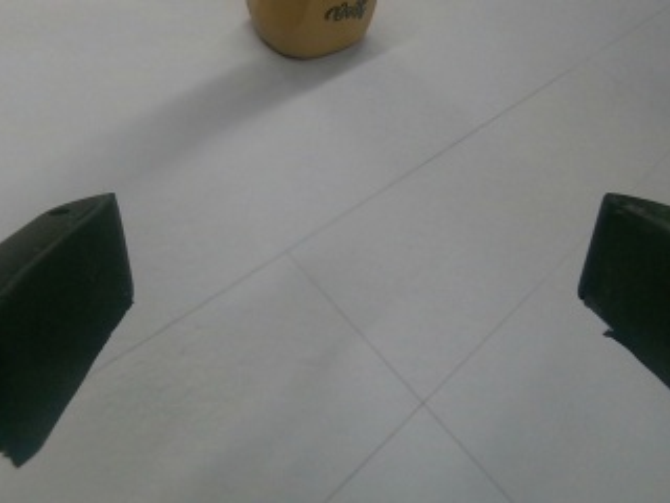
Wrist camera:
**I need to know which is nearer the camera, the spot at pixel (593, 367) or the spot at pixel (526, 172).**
The spot at pixel (593, 367).

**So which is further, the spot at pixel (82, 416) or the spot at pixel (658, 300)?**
The spot at pixel (82, 416).

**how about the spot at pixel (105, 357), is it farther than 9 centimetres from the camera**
Yes.

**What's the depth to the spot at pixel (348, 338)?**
20 centimetres.

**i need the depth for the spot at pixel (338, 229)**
23 centimetres.

